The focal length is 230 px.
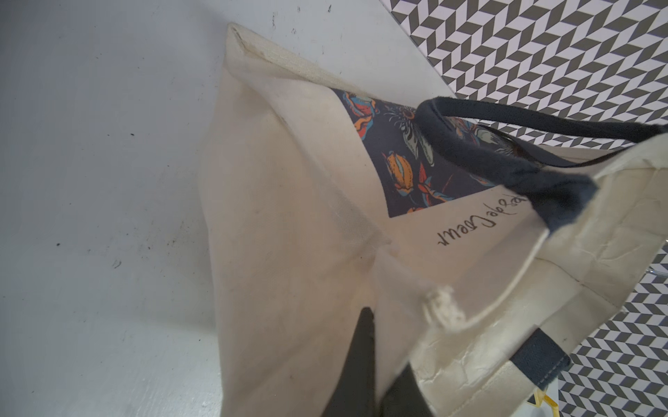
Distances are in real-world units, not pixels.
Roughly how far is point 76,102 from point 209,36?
134 mm

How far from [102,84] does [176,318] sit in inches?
7.53

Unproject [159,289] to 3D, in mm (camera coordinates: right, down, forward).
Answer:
(-146, 59, 187)

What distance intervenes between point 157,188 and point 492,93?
591 millimetres

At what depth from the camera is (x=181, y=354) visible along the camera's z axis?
0.614 ft

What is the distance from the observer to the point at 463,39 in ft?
1.358

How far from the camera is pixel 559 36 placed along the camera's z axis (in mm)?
387

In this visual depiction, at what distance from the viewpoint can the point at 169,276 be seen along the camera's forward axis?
19.3 cm

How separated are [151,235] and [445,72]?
1.750 ft

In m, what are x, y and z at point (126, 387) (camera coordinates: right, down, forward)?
(-0.155, 0.118, 0.167)

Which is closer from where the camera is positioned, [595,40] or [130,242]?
[130,242]

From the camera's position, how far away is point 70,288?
0.160 m

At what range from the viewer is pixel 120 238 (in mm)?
180

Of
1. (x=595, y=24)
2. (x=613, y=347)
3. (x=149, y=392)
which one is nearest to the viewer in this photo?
(x=149, y=392)

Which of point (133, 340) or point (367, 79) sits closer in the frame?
point (133, 340)

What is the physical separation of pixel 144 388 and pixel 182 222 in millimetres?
118

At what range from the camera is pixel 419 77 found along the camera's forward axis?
45.5cm

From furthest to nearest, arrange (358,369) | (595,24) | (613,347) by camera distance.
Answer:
(613,347), (595,24), (358,369)

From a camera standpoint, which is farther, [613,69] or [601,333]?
[601,333]

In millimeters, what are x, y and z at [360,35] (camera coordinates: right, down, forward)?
(31, -263, 373)

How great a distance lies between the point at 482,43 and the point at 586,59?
18.0cm

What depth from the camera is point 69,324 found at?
0.157 m

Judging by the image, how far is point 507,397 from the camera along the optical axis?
0.223 m
